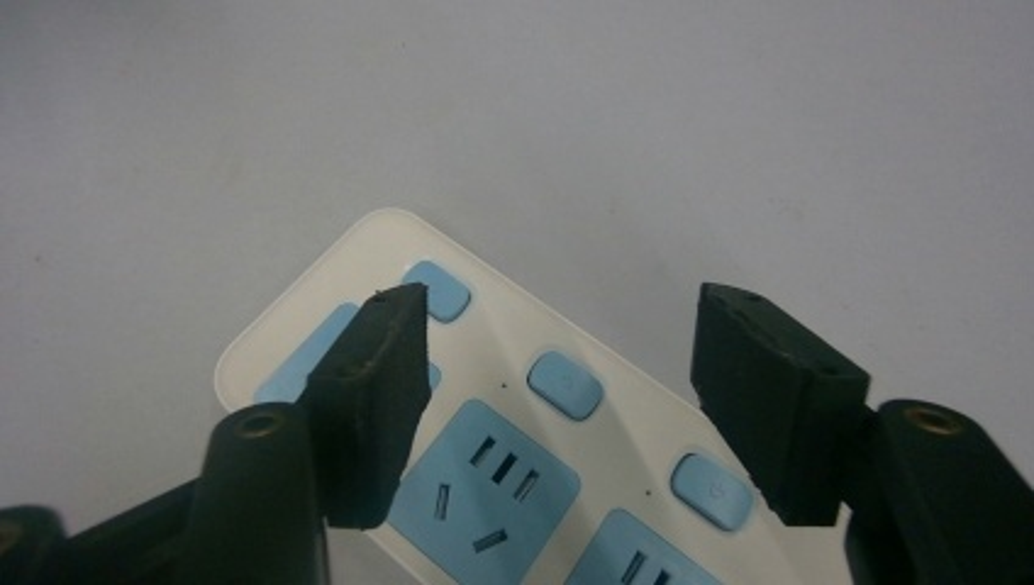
If the photo were read like a map with north at the top, which of the power strip near (576, 481) or the blue button near (562, 381) would be further north? Answer in JSON. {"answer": "the blue button"}
If this photo were flipped upside down, would the blue button near (562, 381) appear below the power strip near (576, 481)? Answer in JSON. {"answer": "yes"}
